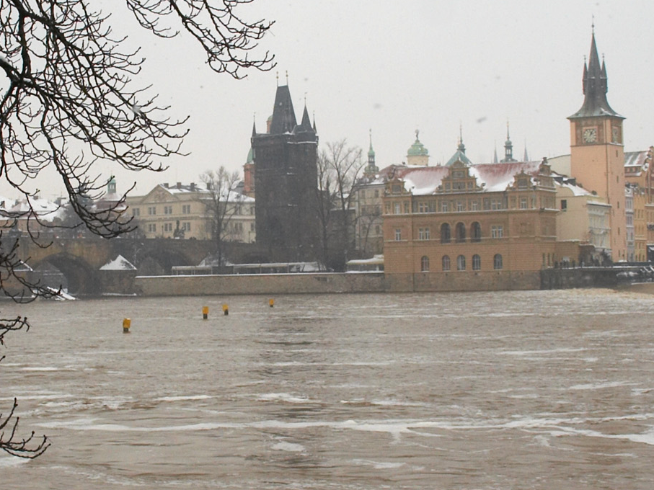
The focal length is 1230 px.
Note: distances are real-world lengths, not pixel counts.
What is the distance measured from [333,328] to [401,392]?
22743 mm

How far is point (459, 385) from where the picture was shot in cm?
2458

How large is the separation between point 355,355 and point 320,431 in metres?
14.3

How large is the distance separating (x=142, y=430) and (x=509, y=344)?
18469mm

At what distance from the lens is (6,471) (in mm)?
15196

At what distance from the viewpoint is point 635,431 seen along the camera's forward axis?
18066mm

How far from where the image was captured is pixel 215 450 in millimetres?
16791

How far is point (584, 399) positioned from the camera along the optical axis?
71.8 feet

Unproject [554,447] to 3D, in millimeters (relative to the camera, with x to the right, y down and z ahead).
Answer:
(2959, 2683, 16653)

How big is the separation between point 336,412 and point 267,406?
166 centimetres

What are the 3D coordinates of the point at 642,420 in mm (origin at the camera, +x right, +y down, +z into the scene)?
(4708, 2653, 19177)

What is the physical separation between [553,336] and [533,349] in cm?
509

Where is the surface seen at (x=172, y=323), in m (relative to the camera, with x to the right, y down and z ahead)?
(-6.51, 3.32, 51.34)

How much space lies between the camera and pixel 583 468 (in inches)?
593

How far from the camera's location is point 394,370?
28043 mm

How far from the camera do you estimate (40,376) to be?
91.0 ft

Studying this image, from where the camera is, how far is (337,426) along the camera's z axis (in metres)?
19.0
